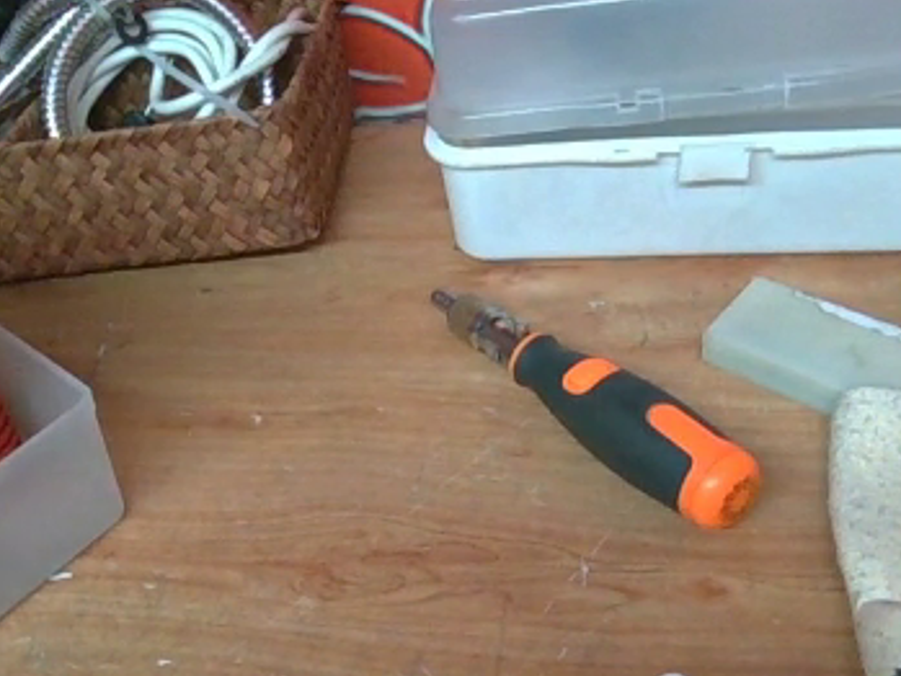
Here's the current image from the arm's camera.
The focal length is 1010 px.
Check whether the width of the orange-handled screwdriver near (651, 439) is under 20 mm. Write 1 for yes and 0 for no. 0
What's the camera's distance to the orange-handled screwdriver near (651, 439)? Approx. 37.9 cm.
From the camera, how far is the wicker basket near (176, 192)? Approx. 51.9 cm.
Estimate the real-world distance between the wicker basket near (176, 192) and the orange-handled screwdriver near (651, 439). Approx. 27.8 cm.
